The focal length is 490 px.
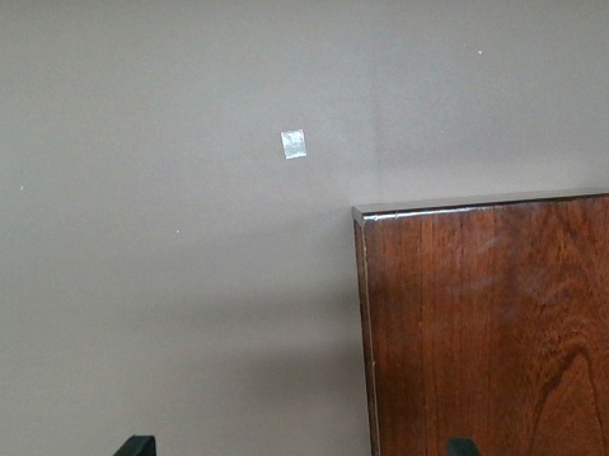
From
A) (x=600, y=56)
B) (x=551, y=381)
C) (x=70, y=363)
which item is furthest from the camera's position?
(x=70, y=363)

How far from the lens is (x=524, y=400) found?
35.8 cm

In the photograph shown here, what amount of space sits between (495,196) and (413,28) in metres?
0.205

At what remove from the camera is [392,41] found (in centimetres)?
54.9

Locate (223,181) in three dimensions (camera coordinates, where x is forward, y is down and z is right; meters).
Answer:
(0.567, -0.052, -0.091)

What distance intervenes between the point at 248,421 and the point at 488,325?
1.137 ft

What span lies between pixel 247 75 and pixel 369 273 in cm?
30.4

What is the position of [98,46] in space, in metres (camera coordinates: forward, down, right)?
(0.564, -0.198, -0.224)

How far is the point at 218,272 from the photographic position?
574 millimetres

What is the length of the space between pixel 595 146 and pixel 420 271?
1.099 ft

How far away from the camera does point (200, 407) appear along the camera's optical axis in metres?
0.586

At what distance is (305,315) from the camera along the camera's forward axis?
0.573 m

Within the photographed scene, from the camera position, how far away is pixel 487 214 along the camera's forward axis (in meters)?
0.350

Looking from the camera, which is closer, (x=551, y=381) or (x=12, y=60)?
(x=551, y=381)

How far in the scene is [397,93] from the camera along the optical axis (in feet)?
1.811

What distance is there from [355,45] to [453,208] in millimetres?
277

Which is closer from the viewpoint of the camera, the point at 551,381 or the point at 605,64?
the point at 551,381

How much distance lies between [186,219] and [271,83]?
17.9 centimetres

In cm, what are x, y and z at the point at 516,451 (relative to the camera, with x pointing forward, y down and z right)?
(36.1, 17.4, 16.5)

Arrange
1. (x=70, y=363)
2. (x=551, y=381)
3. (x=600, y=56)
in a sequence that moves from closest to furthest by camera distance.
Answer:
(x=551, y=381), (x=600, y=56), (x=70, y=363)

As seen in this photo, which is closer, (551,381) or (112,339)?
(551,381)

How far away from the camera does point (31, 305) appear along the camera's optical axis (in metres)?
0.587

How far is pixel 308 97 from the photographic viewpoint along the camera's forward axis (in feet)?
1.827
